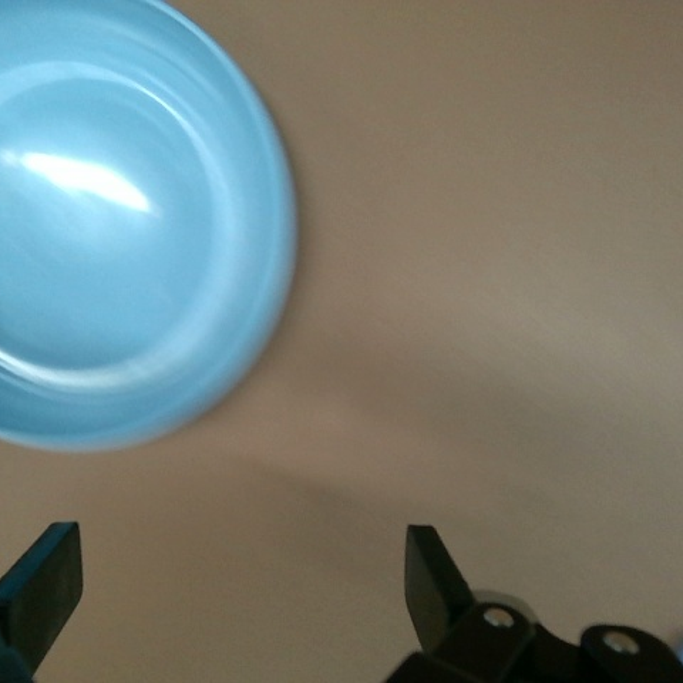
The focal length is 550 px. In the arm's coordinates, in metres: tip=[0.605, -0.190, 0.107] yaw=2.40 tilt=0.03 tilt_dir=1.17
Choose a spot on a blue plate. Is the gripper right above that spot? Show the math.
Blue plate: pixel (71, 155)
Where the gripper would land: (254, 445)
Offset right in the image ~ -0.080 m
Offset up in the image ~ 0.140 m
Image right, in the arm's axes = (cos(yaw), sin(yaw)) = (cos(2.40), sin(2.40)) = (-0.737, 0.675)
Image up, in the arm's axes = (-sin(yaw), cos(yaw)) = (-0.675, -0.737)
Move = offset right * image right + offset up * image up = -0.080 * (-0.737, 0.675) + 0.140 * (-0.675, -0.737) = (-0.036, -0.157) m
Goal = tip + move = (0.605, -0.190) + (-0.036, -0.157) = (0.569, -0.347) m
Distance to move = sqrt((-0.036)**2 + (-0.157)**2) = 0.161 m
Lined up (within 0.02 m)? 0.161 >= 0.02, so no
